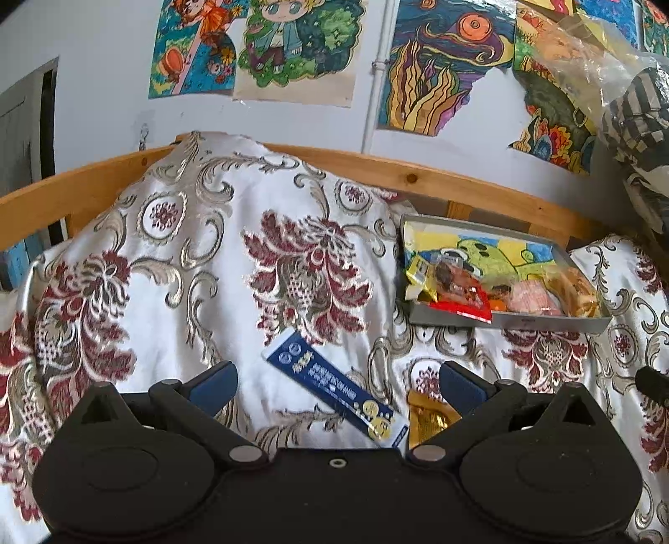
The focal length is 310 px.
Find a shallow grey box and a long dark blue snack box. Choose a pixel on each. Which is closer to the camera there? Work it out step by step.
Shallow grey box: pixel (544, 322), depth ≈ 36.1 cm
Long dark blue snack box: pixel (335, 389), depth ≈ 28.2 cm
Comparison: 28.2 < 36.1
Answer: long dark blue snack box
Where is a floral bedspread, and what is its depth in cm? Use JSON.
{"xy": [176, 268], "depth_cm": 29.0}
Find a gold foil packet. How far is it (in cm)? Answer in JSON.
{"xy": [429, 421], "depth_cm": 28.2}
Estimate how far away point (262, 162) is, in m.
0.388
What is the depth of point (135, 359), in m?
0.216
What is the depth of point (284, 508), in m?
0.045
